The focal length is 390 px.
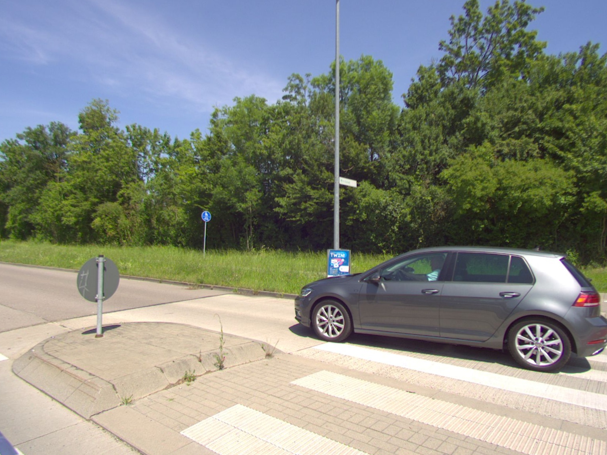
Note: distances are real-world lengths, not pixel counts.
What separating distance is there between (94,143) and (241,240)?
2747cm

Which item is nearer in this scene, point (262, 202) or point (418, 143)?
point (418, 143)

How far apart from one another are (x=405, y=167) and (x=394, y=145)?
13.0 feet

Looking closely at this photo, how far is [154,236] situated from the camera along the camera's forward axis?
1344 inches

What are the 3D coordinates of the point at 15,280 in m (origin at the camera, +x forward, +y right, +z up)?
(14.81, -11.07, -1.97)

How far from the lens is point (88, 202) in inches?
1538

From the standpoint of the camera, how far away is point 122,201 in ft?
133

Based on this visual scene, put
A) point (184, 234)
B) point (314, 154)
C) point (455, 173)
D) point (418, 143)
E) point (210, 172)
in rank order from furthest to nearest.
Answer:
point (184, 234)
point (210, 172)
point (314, 154)
point (418, 143)
point (455, 173)

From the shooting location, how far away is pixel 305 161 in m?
25.2

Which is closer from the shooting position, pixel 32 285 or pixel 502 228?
pixel 32 285

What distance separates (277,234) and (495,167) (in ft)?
45.4

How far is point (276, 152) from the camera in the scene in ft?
83.1

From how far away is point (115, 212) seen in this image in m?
34.8

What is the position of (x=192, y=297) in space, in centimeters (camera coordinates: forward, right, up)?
(1148, -325, -199)

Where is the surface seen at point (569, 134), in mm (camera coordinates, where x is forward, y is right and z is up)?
(18722, 12380, 4194)

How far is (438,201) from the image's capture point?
18.5 m

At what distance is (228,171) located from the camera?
25.0 metres

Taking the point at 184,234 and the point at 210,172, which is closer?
the point at 210,172

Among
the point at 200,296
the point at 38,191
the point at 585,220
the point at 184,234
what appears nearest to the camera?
the point at 200,296

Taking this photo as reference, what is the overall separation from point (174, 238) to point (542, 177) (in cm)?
2711

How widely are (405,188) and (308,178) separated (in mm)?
5932

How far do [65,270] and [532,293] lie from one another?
19250 millimetres

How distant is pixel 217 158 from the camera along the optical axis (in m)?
26.7
